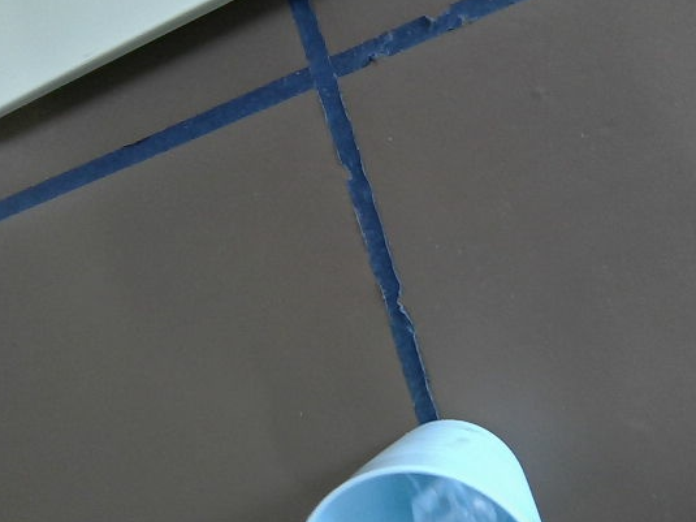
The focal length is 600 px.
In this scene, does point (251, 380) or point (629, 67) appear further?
point (251, 380)

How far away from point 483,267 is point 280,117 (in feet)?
0.355

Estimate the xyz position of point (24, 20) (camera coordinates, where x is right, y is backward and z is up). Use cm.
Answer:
(-15.8, -29.8, 11.8)

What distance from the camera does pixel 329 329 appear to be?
0.259 metres

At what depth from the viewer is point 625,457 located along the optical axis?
0.226m

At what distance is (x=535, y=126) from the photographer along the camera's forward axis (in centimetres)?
23.1

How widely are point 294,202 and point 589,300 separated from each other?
0.127 meters

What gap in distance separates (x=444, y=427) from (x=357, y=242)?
0.271 ft

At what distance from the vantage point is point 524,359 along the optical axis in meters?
0.236

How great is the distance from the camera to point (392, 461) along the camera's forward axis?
17.7cm

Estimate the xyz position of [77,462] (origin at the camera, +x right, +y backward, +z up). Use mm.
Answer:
(-134, -301, -100)

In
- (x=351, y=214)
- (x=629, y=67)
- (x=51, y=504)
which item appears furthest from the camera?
(x=51, y=504)

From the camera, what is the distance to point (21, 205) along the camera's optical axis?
30.6cm

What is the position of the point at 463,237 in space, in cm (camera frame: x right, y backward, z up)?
(4.7, -24.1, 0.9)

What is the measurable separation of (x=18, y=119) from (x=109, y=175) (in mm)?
60

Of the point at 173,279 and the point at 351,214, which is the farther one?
the point at 173,279

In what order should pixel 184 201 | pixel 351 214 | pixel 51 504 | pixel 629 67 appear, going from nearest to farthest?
pixel 629 67 < pixel 351 214 < pixel 184 201 < pixel 51 504

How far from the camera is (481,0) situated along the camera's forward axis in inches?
9.27

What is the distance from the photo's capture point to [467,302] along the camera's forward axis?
0.241 meters

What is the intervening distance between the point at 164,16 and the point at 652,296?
0.232 metres

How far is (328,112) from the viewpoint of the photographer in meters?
0.256

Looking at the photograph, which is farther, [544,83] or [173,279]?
[173,279]

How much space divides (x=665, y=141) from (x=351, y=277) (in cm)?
13.1
